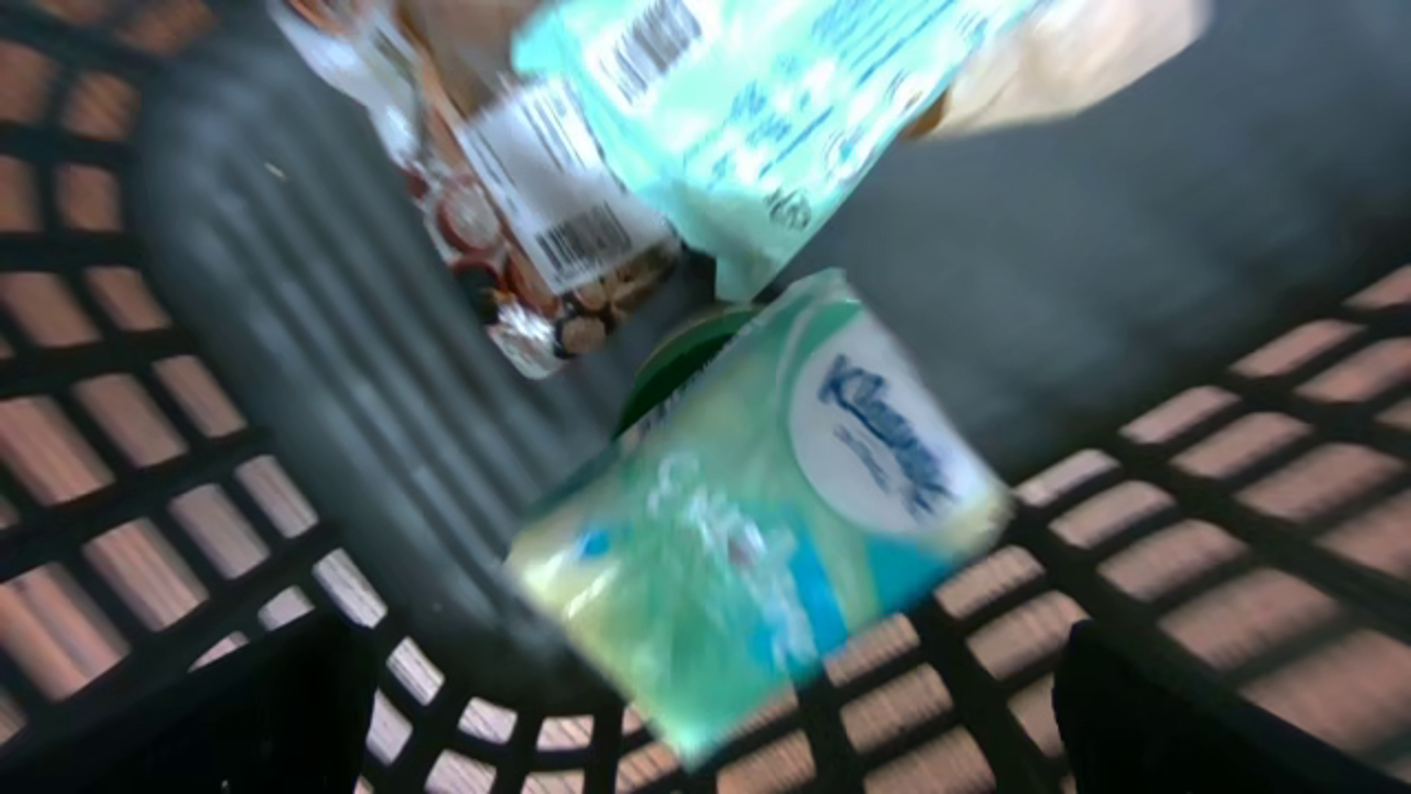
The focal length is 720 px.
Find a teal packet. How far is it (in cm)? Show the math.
Location: (785, 503)
Edges: (590, 658), (925, 389)
Size in the image = √((925 − 590)² + (658 − 389)²) = 430 px
True size ≈ 7.3 cm
Distance = focal length × true size ÷ size in the image = 720 × 7.3 ÷ 430 = 12.2 cm
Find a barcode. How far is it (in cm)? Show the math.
Location: (589, 239)
Edges: (573, 220), (597, 267)
Size in the image = √((597 − 573)² + (267 − 220)²) = 53 px
True size ≈ 1.4 cm
Distance = focal length × true size ÷ size in the image = 720 × 1.4 ÷ 53 = 19.0 cm
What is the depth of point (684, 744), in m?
0.12
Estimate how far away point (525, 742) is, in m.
0.22
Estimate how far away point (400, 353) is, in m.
0.22
